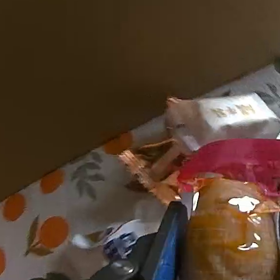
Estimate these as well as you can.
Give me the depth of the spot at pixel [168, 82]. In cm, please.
18.4
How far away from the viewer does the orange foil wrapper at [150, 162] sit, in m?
0.167
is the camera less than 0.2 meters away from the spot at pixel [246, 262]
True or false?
True.
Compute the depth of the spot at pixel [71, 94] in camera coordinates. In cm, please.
16.4
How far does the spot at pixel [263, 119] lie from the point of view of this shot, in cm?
14.9
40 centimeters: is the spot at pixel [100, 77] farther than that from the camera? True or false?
False.
